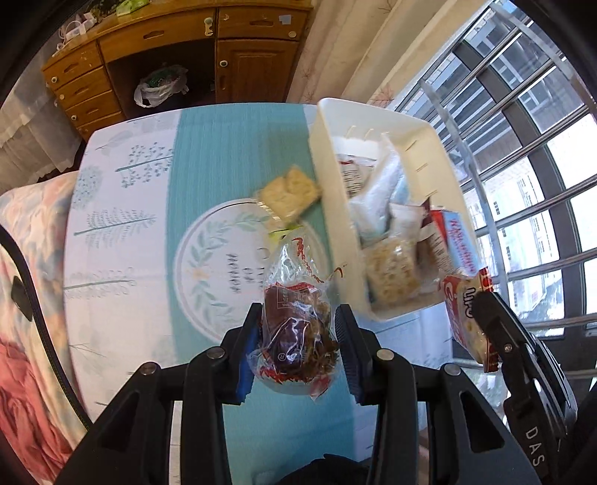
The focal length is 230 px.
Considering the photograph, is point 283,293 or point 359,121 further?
point 359,121

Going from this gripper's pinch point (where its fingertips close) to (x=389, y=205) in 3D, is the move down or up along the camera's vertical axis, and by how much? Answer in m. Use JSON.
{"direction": "up", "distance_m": 0.093}

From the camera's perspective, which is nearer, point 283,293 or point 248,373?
point 248,373

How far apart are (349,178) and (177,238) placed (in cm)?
24.8

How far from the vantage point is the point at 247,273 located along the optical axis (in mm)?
292

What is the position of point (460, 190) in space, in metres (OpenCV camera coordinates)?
(0.279, -0.108, 0.311)

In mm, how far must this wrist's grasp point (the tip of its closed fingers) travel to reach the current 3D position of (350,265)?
140

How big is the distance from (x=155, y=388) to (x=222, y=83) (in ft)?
3.67

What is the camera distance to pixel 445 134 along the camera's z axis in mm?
459

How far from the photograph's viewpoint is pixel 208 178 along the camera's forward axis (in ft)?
1.01

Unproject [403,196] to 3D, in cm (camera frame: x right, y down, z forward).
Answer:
(15.1, -8.1, 29.7)

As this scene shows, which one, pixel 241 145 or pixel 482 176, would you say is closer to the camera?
pixel 241 145

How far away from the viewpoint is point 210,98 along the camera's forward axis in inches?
40.57

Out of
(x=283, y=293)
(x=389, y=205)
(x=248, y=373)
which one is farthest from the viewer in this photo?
(x=389, y=205)

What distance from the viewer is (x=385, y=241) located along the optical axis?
0.802 feet

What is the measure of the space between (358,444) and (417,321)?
0.758 ft

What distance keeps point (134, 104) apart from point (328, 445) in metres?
1.49

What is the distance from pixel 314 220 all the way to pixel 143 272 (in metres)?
0.25

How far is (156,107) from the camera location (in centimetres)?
86.3

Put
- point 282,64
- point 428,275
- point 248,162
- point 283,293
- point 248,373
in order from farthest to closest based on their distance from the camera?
point 282,64, point 248,162, point 428,275, point 283,293, point 248,373

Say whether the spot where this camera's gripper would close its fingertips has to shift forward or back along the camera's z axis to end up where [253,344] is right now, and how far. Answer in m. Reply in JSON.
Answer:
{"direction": "back", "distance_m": 0.037}

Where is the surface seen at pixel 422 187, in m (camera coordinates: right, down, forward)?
(0.249, -0.130, 0.395)

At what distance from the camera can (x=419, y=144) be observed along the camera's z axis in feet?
1.25

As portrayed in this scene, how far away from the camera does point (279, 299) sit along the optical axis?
4.17 inches

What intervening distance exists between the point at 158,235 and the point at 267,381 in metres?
0.27

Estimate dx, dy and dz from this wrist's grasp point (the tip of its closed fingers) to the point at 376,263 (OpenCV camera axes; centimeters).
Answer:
(8.9, -2.3, 11.6)

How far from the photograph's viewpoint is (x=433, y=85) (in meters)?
0.44
